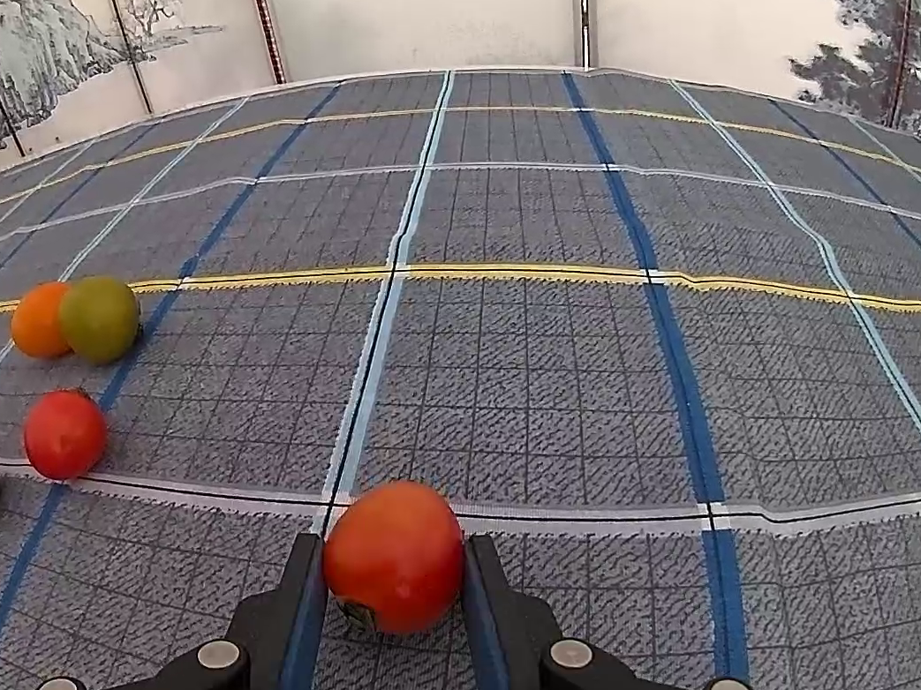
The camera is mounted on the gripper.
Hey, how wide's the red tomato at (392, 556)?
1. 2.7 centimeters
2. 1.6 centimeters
1
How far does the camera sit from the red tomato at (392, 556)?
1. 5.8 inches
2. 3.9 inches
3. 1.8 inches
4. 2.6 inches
2
